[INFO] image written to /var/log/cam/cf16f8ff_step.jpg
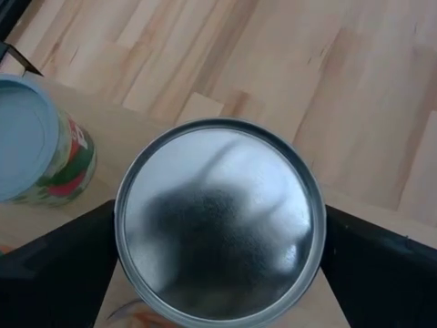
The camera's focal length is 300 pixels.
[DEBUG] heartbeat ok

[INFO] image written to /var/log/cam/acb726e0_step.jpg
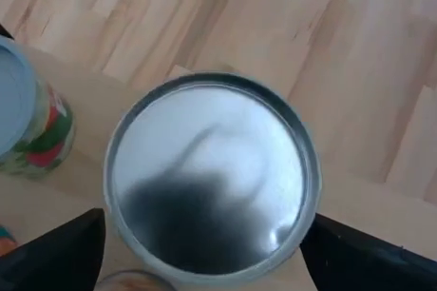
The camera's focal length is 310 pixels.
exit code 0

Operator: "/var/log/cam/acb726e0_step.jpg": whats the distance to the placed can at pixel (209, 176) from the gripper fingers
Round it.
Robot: 1 in
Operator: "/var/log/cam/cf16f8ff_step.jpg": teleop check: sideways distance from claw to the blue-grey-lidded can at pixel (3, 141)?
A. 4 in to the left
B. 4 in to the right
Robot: A
